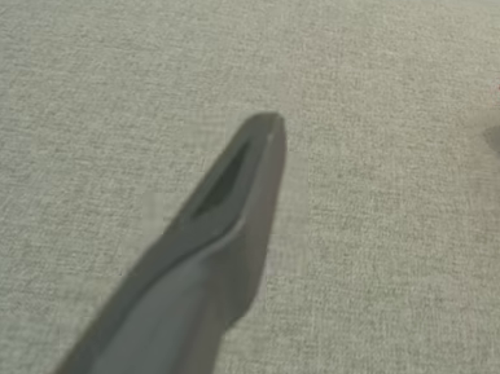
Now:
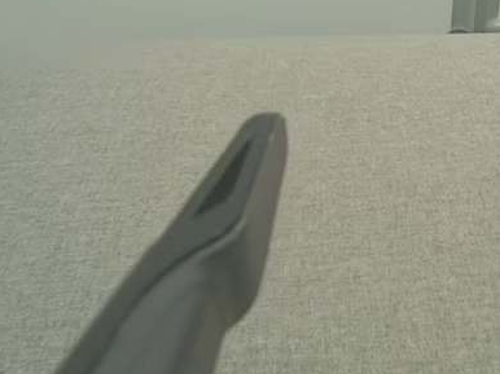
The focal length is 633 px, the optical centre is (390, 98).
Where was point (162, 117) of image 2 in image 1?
[215, 44]
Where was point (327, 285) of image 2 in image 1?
[404, 303]
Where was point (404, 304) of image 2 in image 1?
[497, 346]
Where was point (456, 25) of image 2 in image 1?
out of view
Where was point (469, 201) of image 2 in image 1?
out of view
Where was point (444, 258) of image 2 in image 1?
out of view
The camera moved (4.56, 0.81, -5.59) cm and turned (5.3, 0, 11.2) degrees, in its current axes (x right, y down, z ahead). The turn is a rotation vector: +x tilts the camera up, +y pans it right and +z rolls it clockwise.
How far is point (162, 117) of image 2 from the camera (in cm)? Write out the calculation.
Same point in image 1: (215, 44)
Lens distortion: small
Without the rotation = (215, 44) rotated by (-5.3, 0, -11.2) degrees = (214, 137)
Parallax in x = 214 - 162 = 52 px
Pixels from centre = 214 - 390 = -176 px
Depth = (focal length × move right - pixels from centre × move ahead) / parallax = (633 × 4.56 - (-176) × (-5.59)) / 52 = (2886.48 - 983.84) / 52 = 1902.64 / 52 = 36.6 cm
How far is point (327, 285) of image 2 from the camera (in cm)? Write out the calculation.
Same point in image 1: (404, 303)
Lens distortion: small
Without the rotation = (404, 303) rotated by (-5.3, 0, -11.2) degrees = (451, 363)
Parallax in x = 451 - 327 = 124 px
Pixels from centre = 451 - 390 = 61 px
Depth = (focal length × move right - pixels from centre × move ahead) / parallax = (633 × 4.56 - 61 × (-5.59)) / 124 = (2886.48 - (-340.99)) / 124 = 3227.47 / 124 = 26.0 cm
